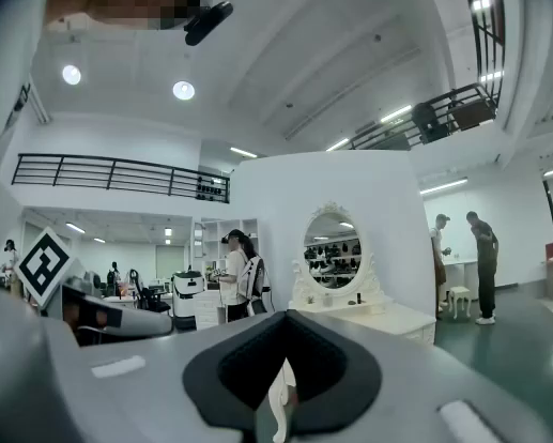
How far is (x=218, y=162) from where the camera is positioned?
5.12 m

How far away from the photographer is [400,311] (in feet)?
2.66

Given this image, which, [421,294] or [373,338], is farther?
[421,294]

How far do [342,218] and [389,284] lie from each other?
0.71 meters

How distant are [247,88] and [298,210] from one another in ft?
14.59

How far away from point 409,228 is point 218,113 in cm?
584.6

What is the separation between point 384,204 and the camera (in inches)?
50.50

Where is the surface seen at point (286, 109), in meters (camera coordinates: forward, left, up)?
(4.905, -0.281, 3.789)

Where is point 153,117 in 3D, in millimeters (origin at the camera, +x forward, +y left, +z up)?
(3504, 3420, 2912)

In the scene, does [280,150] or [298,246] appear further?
[280,150]

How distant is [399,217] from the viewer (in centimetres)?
117.3

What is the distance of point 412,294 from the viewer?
98.1cm

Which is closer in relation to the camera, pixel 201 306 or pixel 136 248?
pixel 201 306

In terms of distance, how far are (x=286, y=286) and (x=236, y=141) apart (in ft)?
15.89

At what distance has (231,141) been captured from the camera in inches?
195.20

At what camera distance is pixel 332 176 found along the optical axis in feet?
5.81

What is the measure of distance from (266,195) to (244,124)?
401.2 cm

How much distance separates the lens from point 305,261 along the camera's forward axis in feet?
3.67

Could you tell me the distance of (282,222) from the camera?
91.17 inches

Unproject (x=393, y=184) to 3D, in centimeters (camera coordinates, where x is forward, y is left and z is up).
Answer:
(124.4, -104.5, 34.8)

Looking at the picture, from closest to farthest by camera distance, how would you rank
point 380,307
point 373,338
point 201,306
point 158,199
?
1. point 373,338
2. point 380,307
3. point 201,306
4. point 158,199

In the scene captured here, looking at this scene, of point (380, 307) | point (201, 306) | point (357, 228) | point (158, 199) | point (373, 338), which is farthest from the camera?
point (158, 199)

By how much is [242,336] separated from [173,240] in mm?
5536
